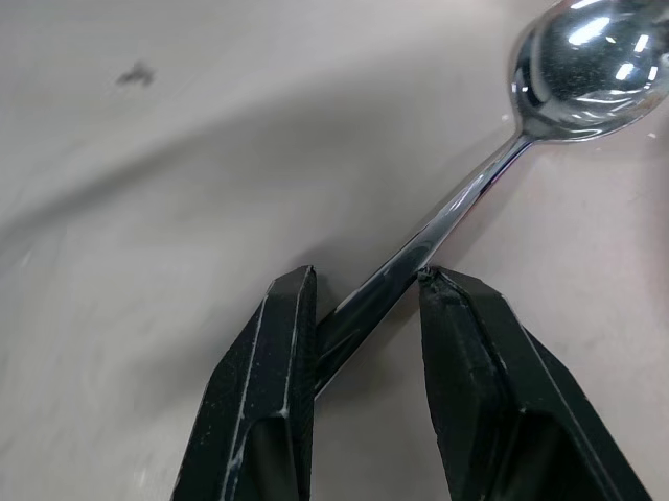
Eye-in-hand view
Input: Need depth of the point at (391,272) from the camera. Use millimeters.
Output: 97 millimeters
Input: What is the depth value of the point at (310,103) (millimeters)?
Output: 110 millimeters
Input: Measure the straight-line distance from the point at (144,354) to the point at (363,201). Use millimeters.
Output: 63 millimeters
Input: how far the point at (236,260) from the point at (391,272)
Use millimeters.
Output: 37 millimeters
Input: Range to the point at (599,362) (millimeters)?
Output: 95 millimeters
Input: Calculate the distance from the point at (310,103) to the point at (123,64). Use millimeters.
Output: 51 millimeters
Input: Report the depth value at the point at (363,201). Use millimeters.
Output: 105 millimeters
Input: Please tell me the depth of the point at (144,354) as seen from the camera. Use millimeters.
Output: 93 millimeters
